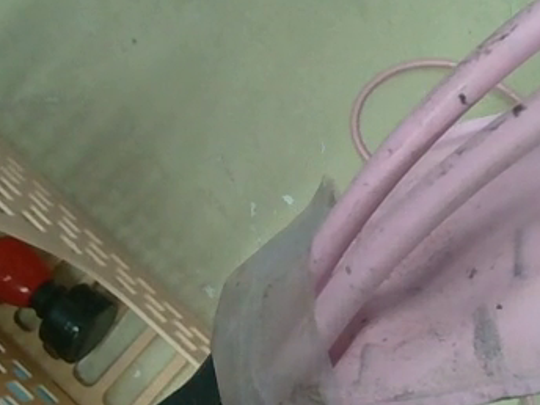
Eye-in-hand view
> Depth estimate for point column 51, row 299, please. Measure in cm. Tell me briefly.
Relative to the camera, point column 51, row 299 sits at a depth of 37.3 cm.
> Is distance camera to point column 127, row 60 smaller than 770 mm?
yes
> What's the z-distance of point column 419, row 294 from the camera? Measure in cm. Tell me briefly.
The camera sees point column 419, row 294 at a depth of 8.6 cm.
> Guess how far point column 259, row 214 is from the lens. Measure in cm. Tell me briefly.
The camera is separated from point column 259, row 214 by 40.5 cm.
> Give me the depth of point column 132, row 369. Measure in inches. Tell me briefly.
From where the picture was taken, point column 132, row 369 is about 15.5 in away.
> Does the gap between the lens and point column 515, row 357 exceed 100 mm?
no
